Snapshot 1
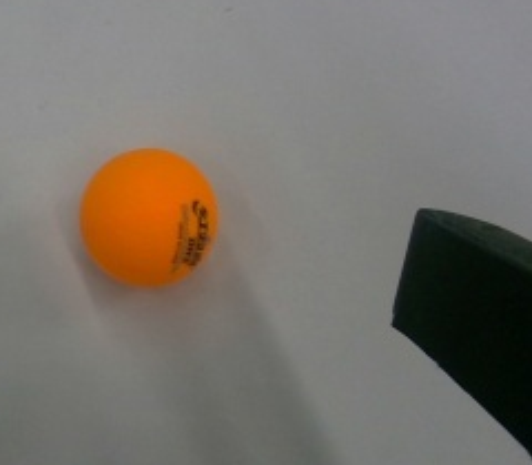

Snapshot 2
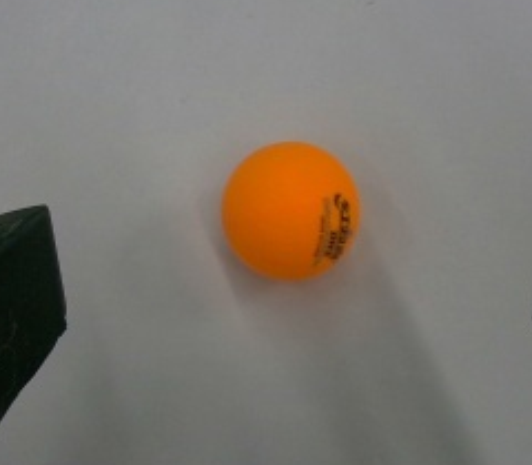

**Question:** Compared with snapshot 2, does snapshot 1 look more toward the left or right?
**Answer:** right

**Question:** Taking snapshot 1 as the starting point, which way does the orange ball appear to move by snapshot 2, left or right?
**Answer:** right

